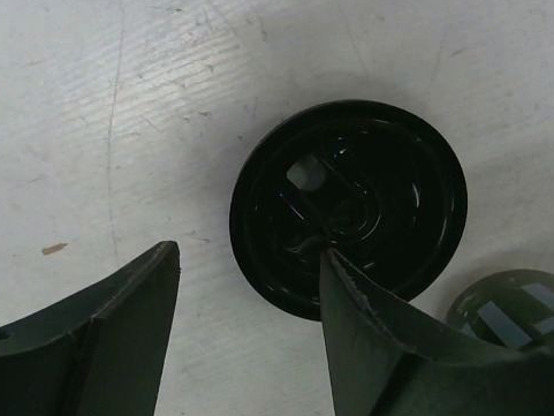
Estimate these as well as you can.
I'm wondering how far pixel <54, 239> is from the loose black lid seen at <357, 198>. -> 132mm
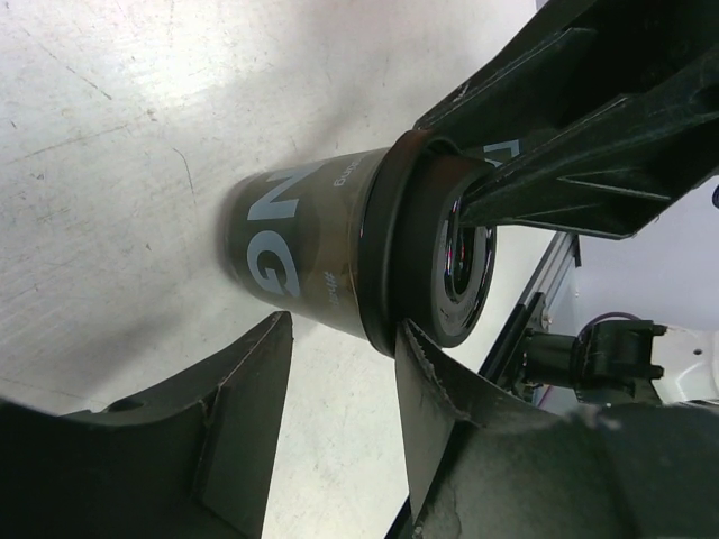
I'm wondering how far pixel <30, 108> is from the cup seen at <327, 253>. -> 111mm
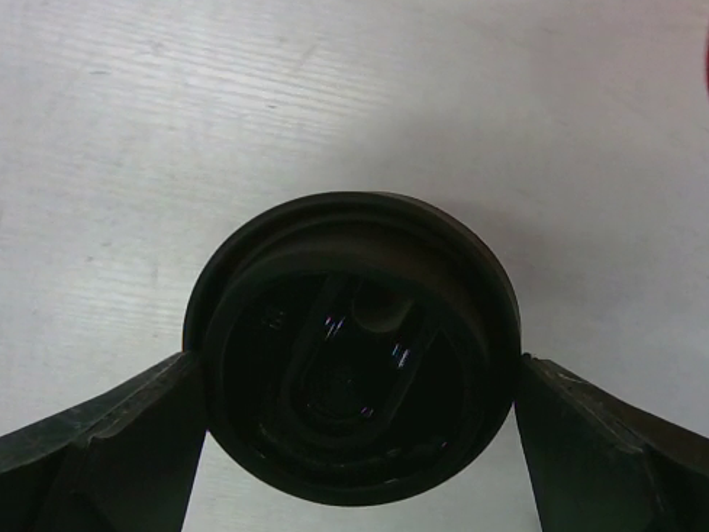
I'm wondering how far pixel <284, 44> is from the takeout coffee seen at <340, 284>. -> 129mm
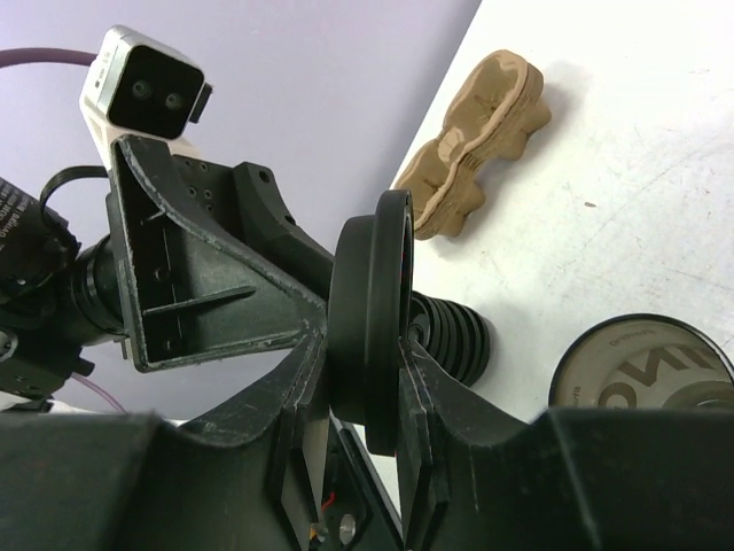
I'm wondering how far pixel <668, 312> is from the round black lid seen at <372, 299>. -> 270mm
